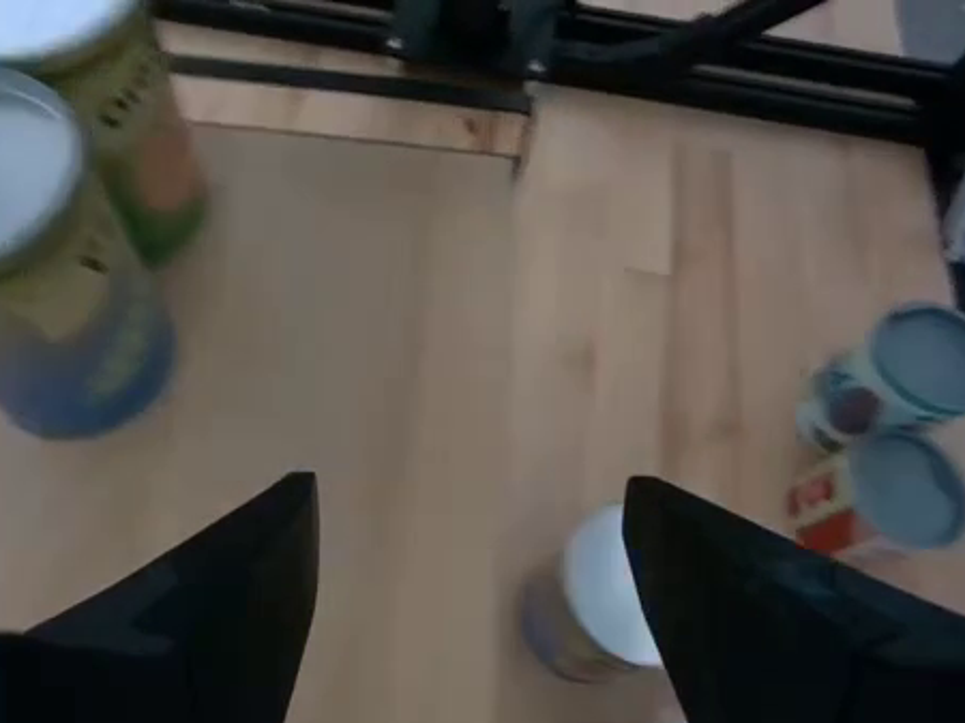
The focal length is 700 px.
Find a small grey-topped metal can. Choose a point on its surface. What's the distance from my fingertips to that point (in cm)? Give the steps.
Where the fingertips would meet: at (487, 513), depth ≈ 11.0 cm
Small grey-topped metal can: at (921, 376), depth ≈ 34.9 cm
Forward = object depth - fingertip depth = 34.9 - 11.0 = 23.9 cm
Right of the fingertips ≈ 24.3 cm
Down from the fingertips ≈ -2.7 cm
Total distance = √(forward² + right² + down²) = √(23.9² + 24.3² + (-2.7)²) = 34.2 cm
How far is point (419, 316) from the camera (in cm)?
26.4
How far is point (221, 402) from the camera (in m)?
0.245
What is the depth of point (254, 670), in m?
0.074
